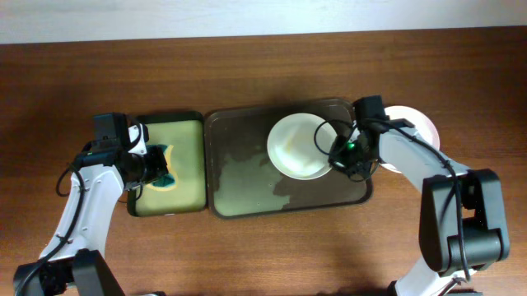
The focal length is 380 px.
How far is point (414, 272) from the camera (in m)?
0.61
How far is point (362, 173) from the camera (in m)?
0.85
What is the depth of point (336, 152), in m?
0.84
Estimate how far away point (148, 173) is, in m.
0.76
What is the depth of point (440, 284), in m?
0.56
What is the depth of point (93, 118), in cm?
66.1
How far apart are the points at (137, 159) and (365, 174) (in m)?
0.49
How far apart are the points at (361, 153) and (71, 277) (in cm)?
56.4
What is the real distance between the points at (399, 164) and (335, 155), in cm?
22.4
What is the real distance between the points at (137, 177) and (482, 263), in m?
0.58
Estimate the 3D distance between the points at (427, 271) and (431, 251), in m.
0.08
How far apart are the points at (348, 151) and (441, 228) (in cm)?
36.4
